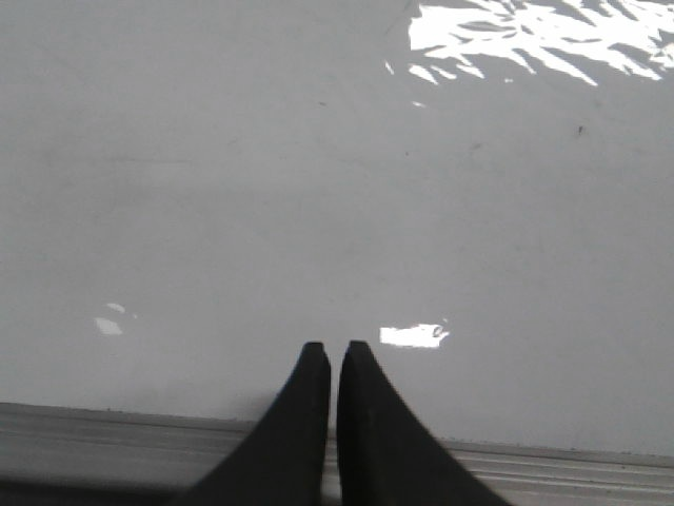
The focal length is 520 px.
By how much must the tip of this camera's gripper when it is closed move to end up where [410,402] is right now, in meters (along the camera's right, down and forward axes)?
(0.020, 0.014, 0.027)

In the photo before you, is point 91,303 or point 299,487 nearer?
point 299,487

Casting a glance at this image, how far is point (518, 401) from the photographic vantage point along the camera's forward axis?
0.142m

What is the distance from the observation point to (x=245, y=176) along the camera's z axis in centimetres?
15.0

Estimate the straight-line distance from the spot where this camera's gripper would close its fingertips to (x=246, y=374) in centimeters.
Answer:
3.8

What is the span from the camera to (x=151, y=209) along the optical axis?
0.150 m

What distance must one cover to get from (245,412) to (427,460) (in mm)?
83

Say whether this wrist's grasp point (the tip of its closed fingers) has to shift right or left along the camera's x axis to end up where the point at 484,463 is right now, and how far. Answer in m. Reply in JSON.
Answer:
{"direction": "right", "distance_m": 0.040}

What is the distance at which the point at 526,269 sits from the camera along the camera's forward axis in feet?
0.478

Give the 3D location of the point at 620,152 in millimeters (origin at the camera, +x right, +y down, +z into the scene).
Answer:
(81, -23, 149)

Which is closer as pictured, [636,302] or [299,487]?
[299,487]

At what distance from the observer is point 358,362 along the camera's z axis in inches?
3.98

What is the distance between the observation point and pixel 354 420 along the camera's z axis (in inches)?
3.51

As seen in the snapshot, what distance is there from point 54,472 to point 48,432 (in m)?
0.011

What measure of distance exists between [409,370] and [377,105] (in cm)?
7.6

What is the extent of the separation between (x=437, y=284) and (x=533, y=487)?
0.194ft

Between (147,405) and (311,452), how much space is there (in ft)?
0.291

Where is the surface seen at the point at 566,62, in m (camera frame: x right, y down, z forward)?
(0.067, -0.050, 0.155)

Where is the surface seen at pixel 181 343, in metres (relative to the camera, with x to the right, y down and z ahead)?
(-0.044, 0.031, 0.146)

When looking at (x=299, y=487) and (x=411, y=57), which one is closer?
(x=299, y=487)

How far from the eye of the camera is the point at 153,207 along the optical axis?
15.0 cm

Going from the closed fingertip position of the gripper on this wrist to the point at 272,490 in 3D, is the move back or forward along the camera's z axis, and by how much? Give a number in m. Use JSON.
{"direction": "back", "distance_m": 0.053}

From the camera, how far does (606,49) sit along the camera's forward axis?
0.155 metres

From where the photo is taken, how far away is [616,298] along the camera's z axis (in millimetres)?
144

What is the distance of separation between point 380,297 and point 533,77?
7.9cm
